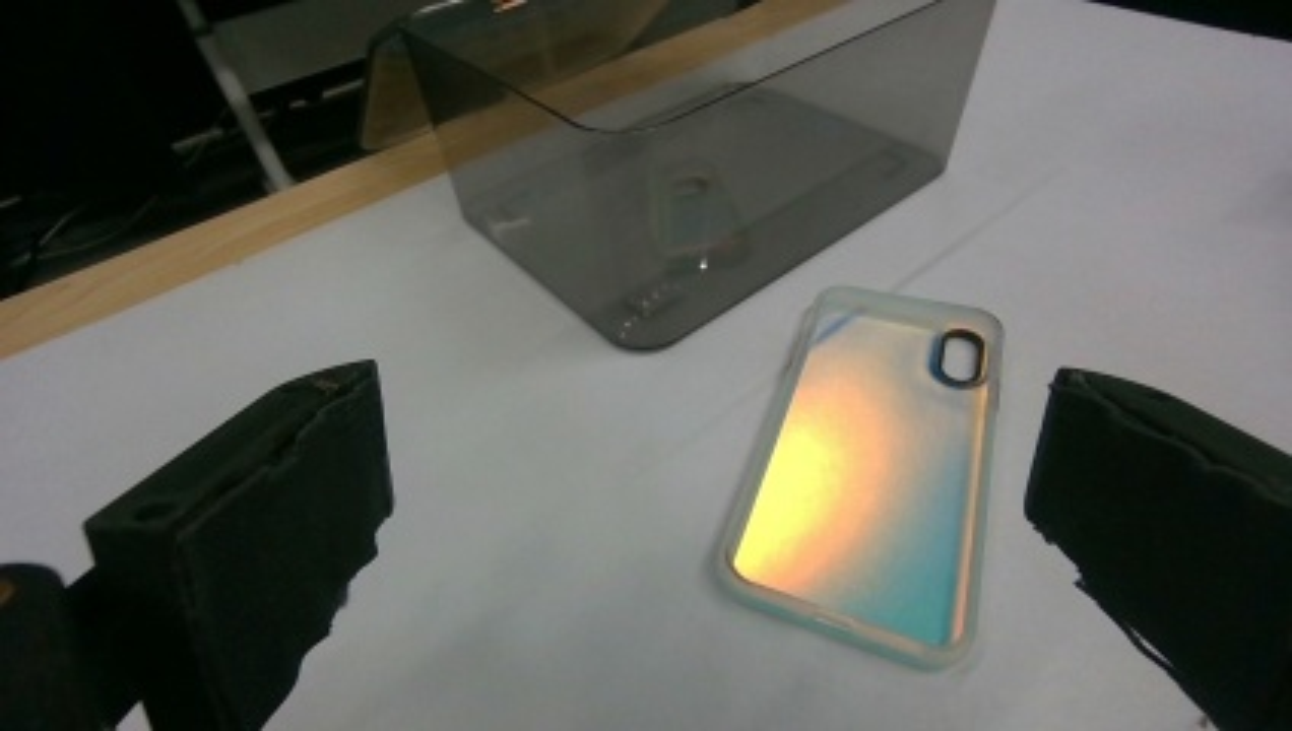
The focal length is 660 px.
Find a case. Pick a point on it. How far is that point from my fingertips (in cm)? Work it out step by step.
Where the fingertips would meet: pixel (702, 410), depth ≈ 11.4 cm
Case: pixel (854, 528), depth ≈ 21.4 cm
Forward = object depth - fingertip depth = 21.4 - 11.4 = 10.0 cm
Right of the fingertips ≈ 5.8 cm
Down from the fingertips ≈ 4.5 cm
Straight-line distance = √(forward² + right² + down²) = √(10.0² + 5.8² + 4.5²) = 12.4 cm
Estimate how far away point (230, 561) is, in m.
0.060
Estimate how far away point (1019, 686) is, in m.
0.179
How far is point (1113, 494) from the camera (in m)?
0.075
